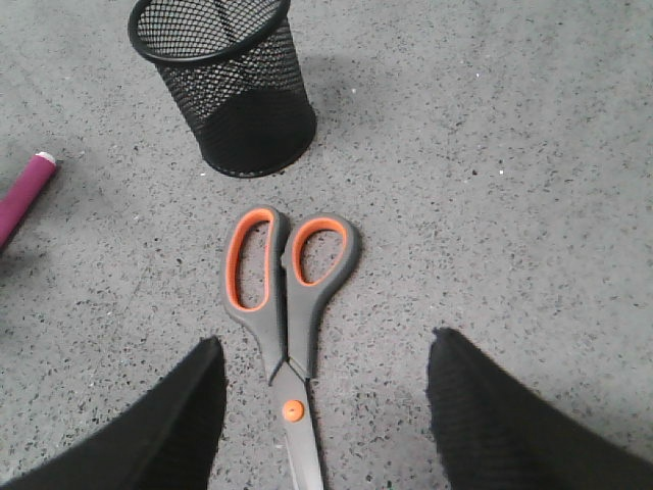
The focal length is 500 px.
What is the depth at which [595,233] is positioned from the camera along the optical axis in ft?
0.865

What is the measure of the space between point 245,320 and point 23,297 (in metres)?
0.146

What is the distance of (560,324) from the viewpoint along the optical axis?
0.240 m

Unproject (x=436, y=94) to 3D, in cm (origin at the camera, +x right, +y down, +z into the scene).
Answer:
(7.2, -9.5, 34.0)

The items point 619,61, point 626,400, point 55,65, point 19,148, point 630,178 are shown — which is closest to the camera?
point 626,400

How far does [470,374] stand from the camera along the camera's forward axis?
9.0 cm

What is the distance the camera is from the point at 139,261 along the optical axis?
303 mm

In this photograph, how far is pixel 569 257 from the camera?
25.8 centimetres

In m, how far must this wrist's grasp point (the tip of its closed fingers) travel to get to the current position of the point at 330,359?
0.137

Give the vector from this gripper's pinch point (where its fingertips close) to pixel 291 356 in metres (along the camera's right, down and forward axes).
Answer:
(-0.020, 0.028, 0.128)

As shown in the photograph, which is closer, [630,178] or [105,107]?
[630,178]

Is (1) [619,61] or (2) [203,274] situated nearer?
(2) [203,274]

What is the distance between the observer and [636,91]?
0.312 m

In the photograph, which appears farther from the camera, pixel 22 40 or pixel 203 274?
pixel 22 40

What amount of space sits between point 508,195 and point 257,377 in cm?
17.0

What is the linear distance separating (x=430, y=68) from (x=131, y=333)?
0.261m

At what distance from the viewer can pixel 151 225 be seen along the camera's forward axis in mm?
317

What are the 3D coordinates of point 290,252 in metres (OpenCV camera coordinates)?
(-0.022, 0.010, 0.276)

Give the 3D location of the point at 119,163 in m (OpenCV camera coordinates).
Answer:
(-0.148, -0.050, 0.353)

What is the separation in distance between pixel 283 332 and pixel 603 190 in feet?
0.625

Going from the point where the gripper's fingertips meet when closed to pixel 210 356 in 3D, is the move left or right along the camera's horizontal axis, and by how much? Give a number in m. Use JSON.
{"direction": "left", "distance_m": 0.025}

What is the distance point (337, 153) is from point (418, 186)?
0.060 meters

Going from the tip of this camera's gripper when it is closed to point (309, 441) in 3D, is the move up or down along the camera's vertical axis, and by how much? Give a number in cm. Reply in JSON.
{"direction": "down", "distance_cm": 6.2}

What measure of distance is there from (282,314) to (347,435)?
0.067m

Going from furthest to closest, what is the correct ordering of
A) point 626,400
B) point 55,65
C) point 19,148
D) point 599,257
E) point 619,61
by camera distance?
point 55,65, point 19,148, point 619,61, point 599,257, point 626,400

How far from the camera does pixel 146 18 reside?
0.280m

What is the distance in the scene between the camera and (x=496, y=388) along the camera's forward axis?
0.086 metres
